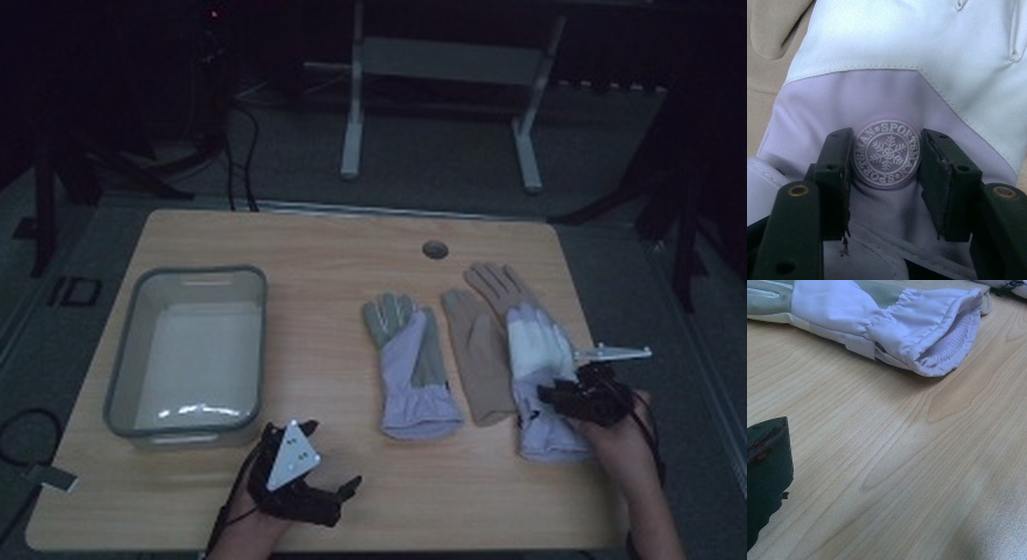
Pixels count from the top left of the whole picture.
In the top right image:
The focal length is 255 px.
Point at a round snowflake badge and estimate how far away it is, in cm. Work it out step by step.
Location: (886, 153)
Endpoints: (886, 120), (886, 189)
Apparent span = 189 - 120 = 69 px
Physical span ≈ 2.4 cm
Distance from the camera = focal length * physical span / apparent span = 255 * 2.4 / 69 = 8.9 cm
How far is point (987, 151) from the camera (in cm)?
9.3
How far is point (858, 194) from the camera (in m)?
0.091
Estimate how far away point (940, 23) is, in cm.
10.8
